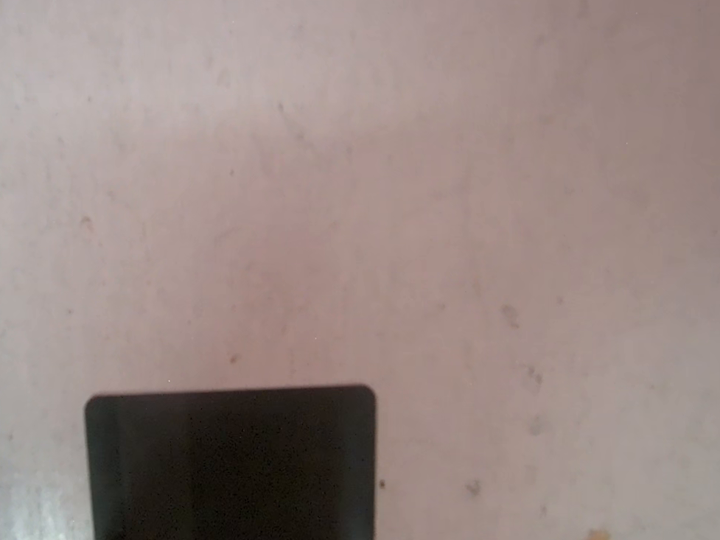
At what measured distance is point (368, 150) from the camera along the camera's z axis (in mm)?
92

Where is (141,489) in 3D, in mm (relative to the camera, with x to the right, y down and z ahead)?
(-40, 38, 82)

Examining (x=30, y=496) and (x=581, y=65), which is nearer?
(x=30, y=496)

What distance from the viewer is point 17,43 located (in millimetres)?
74

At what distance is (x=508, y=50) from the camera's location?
3.88 inches

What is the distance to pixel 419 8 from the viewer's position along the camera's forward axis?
0.308 ft

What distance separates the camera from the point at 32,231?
7.5 centimetres

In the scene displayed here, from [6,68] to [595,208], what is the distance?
0.340 ft

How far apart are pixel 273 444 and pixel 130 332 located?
3.3 centimetres

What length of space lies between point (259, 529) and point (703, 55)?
0.108m

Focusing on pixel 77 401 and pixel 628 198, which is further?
pixel 628 198

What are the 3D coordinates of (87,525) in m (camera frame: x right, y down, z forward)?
(-0.051, 0.045, 0.080)

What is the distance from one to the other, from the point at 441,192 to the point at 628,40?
0.037 metres

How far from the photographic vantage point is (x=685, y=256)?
109 mm

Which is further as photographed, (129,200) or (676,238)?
(676,238)

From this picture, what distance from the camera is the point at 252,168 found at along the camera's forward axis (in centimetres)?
8.6

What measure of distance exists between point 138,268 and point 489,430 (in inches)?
2.79

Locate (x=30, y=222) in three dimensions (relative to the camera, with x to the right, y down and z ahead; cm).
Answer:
(-5.6, -0.9, 7.5)

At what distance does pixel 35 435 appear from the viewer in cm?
7.6

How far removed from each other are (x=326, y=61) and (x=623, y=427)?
0.273ft

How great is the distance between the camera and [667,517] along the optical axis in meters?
0.112
